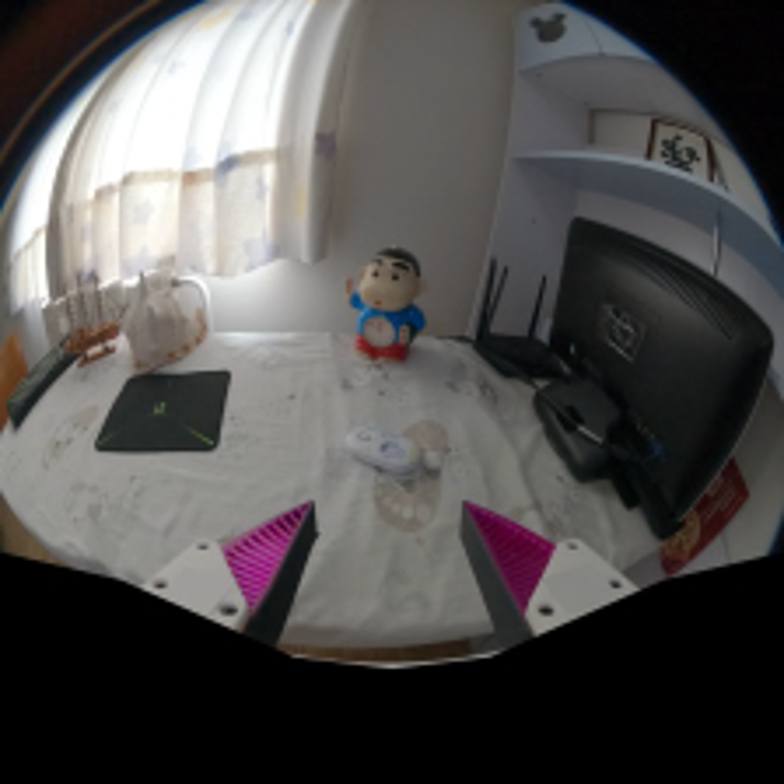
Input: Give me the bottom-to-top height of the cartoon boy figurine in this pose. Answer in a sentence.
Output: The cartoon boy figurine stands 209 mm high.
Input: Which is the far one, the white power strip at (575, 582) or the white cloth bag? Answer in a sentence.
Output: Between the white power strip at (575, 582) and the white cloth bag, the more distant from the lens is the white cloth bag.
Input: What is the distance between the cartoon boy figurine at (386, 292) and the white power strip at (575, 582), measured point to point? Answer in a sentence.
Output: The Euclidean distance from the cartoon boy figurine at (386, 292) to the white power strip at (575, 582) measures 513 mm.
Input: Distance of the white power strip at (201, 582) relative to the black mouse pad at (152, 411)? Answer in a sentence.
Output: Between the black mouse pad at (152, 411) and the white power strip at (201, 582), the distance is 480 mm.
